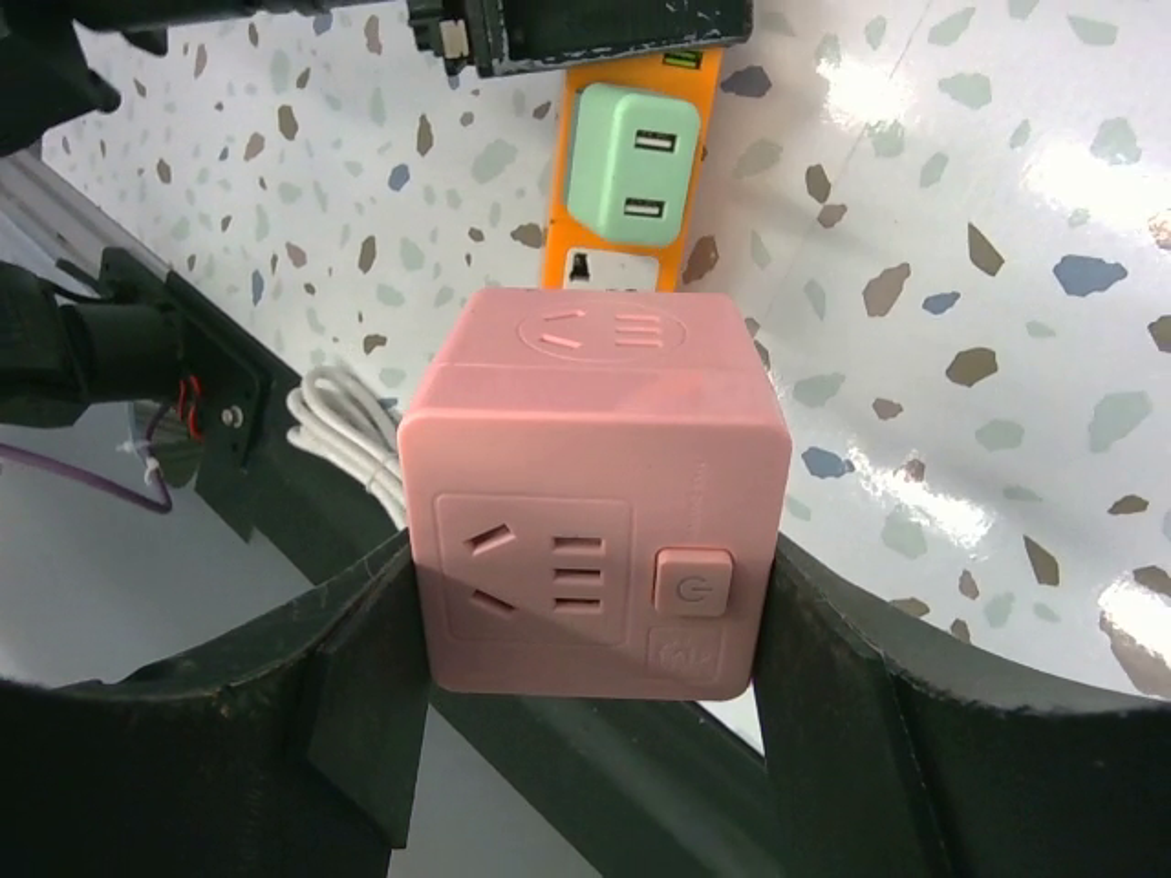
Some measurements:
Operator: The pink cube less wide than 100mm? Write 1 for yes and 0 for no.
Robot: 1
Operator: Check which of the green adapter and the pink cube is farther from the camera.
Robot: The green adapter.
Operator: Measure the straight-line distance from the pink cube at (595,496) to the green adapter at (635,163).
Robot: Roughly 128mm.
